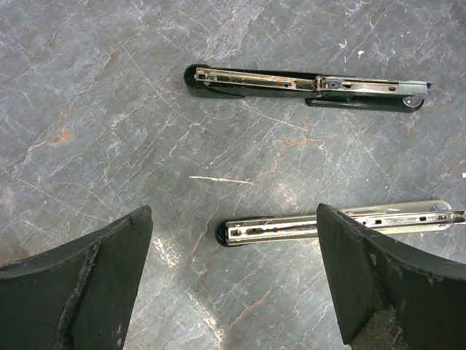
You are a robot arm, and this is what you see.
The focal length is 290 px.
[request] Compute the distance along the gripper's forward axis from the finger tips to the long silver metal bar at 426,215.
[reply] 0.088 m
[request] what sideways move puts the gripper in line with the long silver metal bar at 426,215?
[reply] 0.214 m to the right
